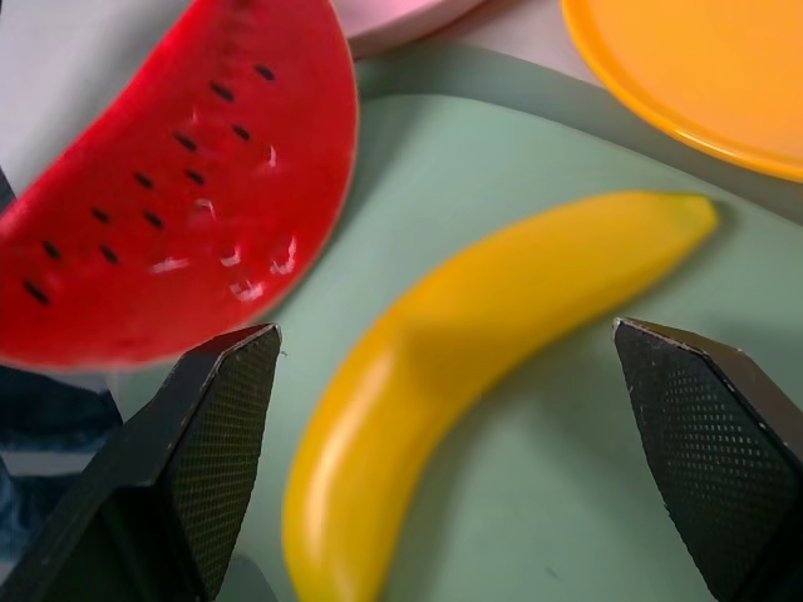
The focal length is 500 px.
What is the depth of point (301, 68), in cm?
16.2
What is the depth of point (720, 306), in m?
0.132
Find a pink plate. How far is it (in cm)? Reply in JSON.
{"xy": [378, 25], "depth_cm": 20.3}
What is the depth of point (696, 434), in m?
0.074
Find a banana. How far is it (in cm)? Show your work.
Location: (558, 269)
Edge pixels: (286, 558), (621, 192)
Span in pixels = √((621 - 286)² + (558 - 192)²) = 496 px
Physical span ≈ 13.8 cm
Distance = focal length × physical span / span in pixels = 500 × 13.8 / 496 = 13.9 cm
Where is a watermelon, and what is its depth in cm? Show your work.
Location: (180, 218)
Edge pixels: (43, 365), (341, 34)
Span in pixels = √((341 - 43)² + (365 - 34)²) = 445 px
Physical span ≈ 14.3 cm
Distance = focal length × physical span / span in pixels = 500 × 14.3 / 445 = 16.1 cm
